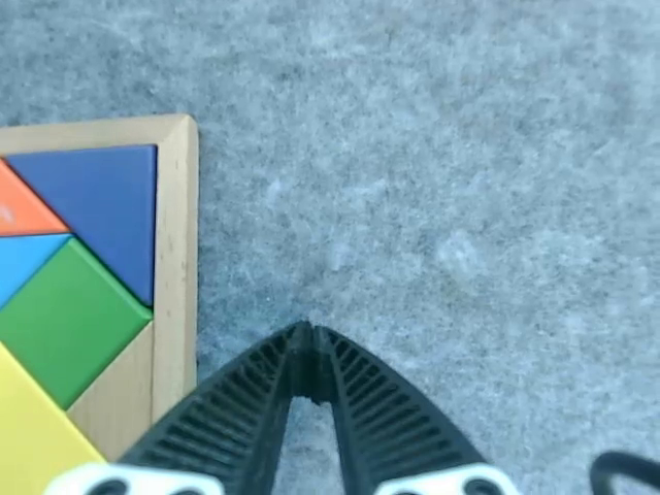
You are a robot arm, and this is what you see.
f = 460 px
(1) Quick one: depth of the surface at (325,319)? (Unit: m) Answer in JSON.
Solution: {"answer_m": 0.14}
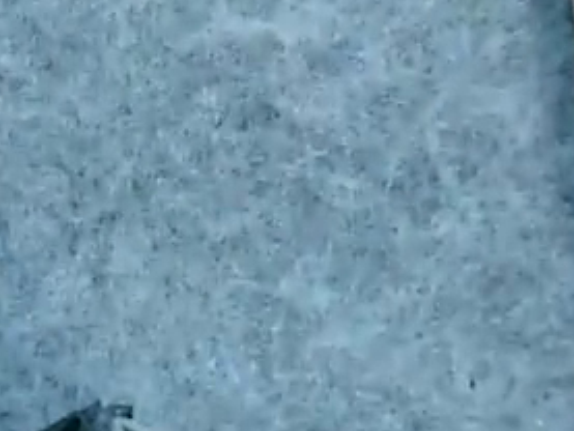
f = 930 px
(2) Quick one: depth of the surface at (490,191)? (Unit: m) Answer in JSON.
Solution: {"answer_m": 0.14}
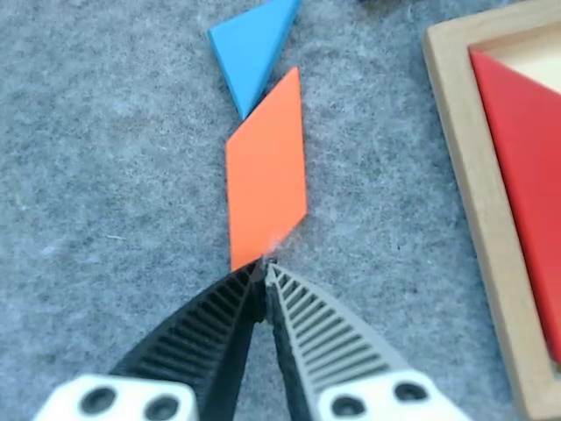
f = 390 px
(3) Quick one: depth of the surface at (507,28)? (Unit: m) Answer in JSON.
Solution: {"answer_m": 0.12}
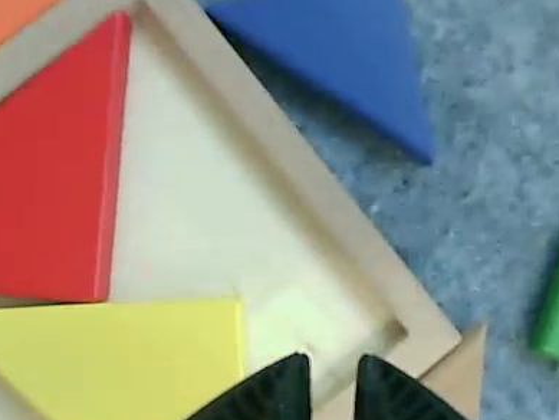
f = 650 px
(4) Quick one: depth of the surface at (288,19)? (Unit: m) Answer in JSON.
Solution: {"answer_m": 0.16}
